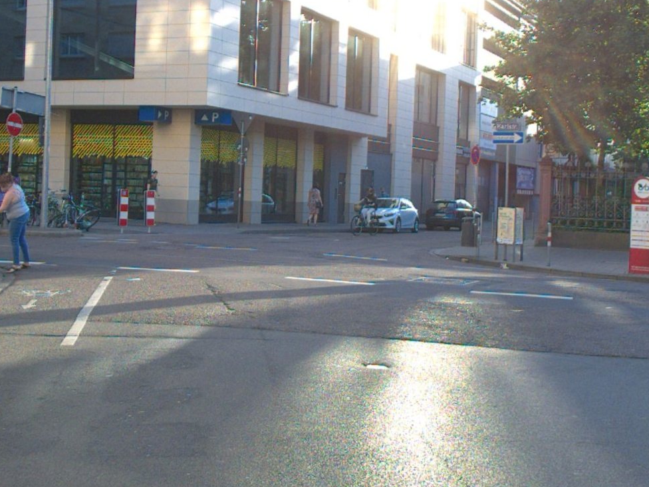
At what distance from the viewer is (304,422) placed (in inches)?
279

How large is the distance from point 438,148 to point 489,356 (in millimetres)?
53147

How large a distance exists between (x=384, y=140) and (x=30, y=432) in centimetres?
4831

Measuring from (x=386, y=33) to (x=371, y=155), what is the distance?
19.6ft

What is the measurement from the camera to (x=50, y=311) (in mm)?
12486

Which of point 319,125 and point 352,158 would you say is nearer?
point 319,125

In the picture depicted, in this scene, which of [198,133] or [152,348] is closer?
[152,348]

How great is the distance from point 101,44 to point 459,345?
54909mm

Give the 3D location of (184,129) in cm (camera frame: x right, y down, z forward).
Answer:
(-482, -373, 3661)

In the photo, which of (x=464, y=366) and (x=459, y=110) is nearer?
(x=464, y=366)

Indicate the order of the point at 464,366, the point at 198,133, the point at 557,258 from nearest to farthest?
the point at 464,366
the point at 557,258
the point at 198,133

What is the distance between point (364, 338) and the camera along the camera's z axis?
1122cm

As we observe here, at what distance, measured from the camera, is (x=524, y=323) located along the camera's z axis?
13.0 m

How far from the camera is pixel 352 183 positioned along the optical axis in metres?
50.0

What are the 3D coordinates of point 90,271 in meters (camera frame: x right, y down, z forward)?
(-3.86, 0.45, 17.52)

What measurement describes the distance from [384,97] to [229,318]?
38.8m

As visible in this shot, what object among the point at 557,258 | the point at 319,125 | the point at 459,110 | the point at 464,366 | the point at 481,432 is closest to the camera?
the point at 481,432

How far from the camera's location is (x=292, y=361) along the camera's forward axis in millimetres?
9612

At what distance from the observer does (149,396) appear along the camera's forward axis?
7.79 m

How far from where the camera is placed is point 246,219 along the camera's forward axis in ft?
135

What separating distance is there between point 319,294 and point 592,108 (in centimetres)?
2572

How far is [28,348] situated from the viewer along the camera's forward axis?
391 inches

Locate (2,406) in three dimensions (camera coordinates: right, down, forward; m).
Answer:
(-2.22, 1.08, 7.35)
